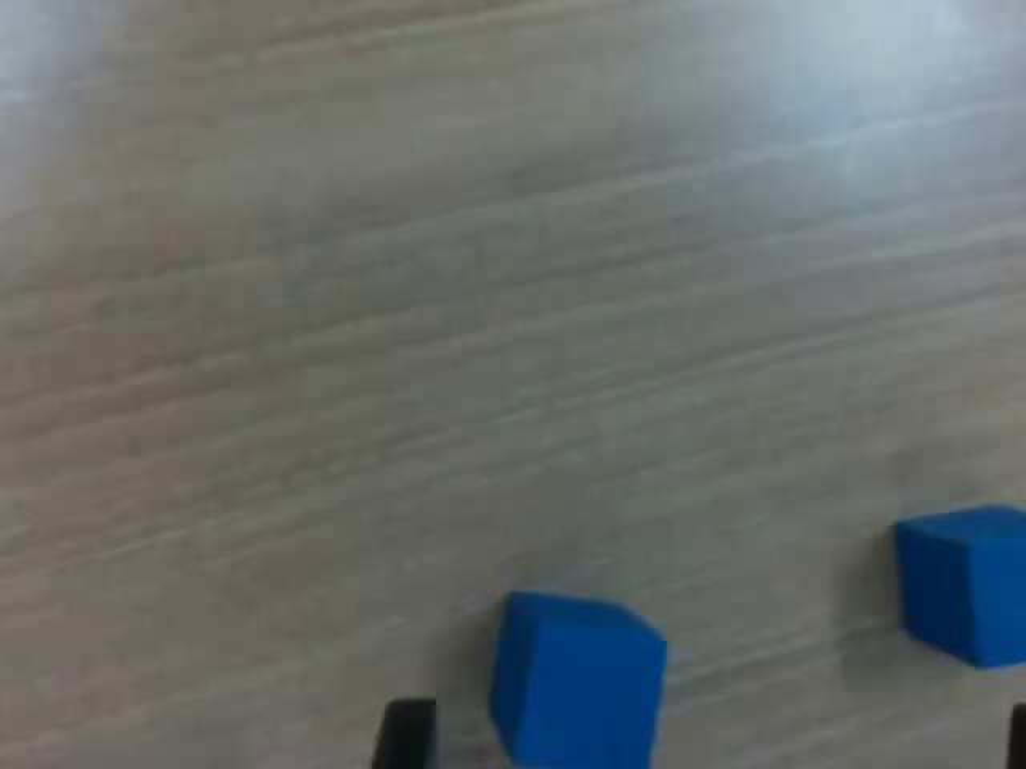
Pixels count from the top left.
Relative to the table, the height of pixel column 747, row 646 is 0.0 cm.
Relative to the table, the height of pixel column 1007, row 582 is 2.6 cm.
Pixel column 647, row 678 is 2.7 cm above the table.
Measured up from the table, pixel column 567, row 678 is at 2.6 cm.
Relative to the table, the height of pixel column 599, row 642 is 2.6 cm.
